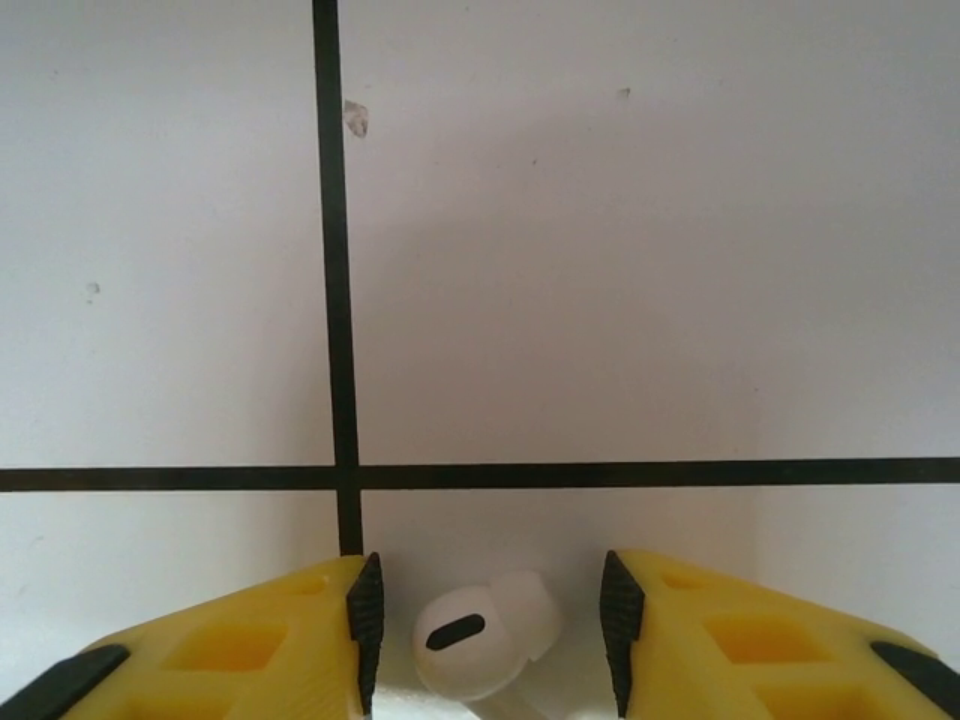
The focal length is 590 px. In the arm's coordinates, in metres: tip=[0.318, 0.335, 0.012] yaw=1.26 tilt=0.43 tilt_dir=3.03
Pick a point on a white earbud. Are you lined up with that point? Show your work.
White earbud: pixel (483, 638)
Going straight down, the gripper lands at: (492, 584)
Error right in the picture ≈ -0.001 m
Error up in the picture ≈ -0.004 m
Picture right, in the arm's axes = (cos(yaw), sin(yaw)) = (cos(1.26), sin(1.26)) = (0.306, 0.952)
Picture up, in the arm's axes = (-sin(yaw), cos(yaw)) = (-0.952, 0.306)
Move = error right × picture right + error up × picture up = -0.001 × (0.306, 0.952) + (-0.004) × (-0.952, 0.306) = (0.004, -0.002) m
Target = tip + move = (0.318, 0.335) + (0.004, -0.002) = (0.322, 0.333) m
Distance to move = √(0.004² + (-0.002)²) = 0.004 m
Lined up (within 0.02 m)? 0.004 < 0.02, so yes
